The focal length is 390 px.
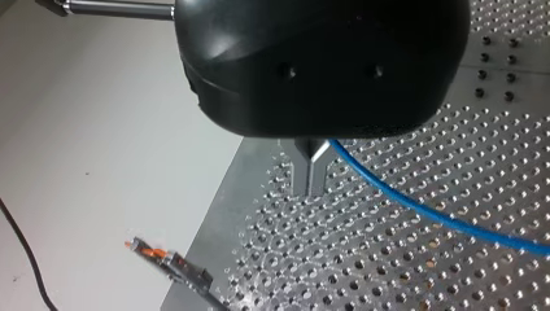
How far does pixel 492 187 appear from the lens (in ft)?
1.269

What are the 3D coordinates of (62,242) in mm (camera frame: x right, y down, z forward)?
(-247, 86, 451)

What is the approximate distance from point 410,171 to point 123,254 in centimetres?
31.9

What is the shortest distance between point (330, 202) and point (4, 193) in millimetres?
421

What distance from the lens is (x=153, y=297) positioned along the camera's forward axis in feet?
1.288

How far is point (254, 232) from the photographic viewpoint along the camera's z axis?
40.8 cm

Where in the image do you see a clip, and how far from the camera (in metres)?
(169, 259), 0.227 metres

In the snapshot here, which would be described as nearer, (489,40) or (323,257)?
(323,257)

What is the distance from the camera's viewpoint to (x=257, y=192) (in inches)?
17.15

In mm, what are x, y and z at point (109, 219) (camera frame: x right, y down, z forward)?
(-197, 60, 458)

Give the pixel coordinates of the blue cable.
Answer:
(420, 211)

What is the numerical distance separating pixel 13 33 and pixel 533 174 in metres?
0.870

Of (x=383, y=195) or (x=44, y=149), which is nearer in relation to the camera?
(x=383, y=195)

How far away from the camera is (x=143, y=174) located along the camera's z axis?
1.612ft

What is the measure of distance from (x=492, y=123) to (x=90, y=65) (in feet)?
1.918

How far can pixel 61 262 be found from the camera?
438 millimetres

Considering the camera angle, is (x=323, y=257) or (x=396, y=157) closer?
(x=323, y=257)

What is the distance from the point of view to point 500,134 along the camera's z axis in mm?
418

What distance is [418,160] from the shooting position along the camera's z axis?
1.379 feet
